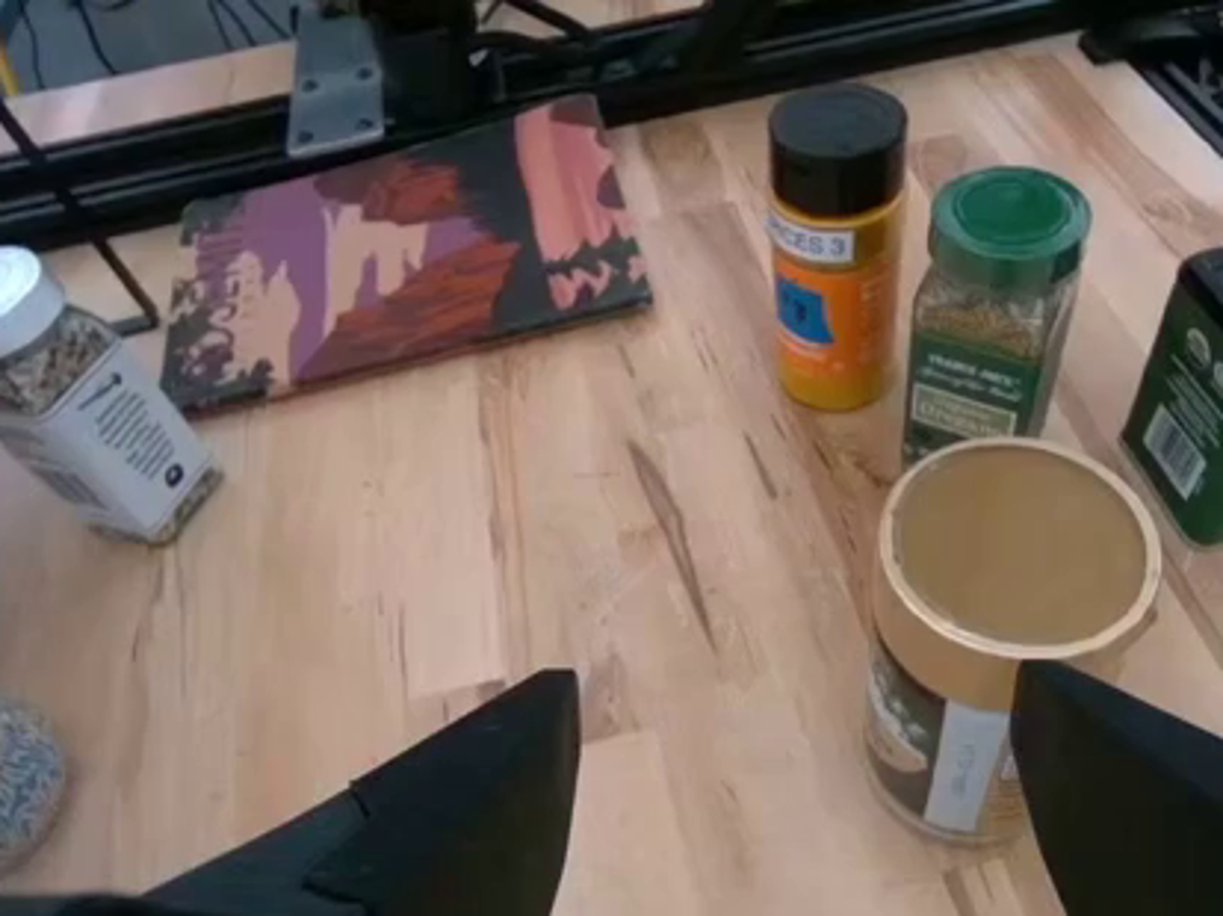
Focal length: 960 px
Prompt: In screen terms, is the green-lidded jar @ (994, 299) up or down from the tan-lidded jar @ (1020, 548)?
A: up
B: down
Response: A

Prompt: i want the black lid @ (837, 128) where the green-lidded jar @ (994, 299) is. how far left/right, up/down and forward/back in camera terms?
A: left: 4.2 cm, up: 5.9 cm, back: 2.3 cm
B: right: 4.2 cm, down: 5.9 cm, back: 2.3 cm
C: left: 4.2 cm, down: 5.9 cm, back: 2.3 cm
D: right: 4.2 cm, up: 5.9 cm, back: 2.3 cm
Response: B

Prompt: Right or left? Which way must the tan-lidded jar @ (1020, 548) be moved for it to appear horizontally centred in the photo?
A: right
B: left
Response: B

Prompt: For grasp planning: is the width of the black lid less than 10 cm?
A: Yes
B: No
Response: A

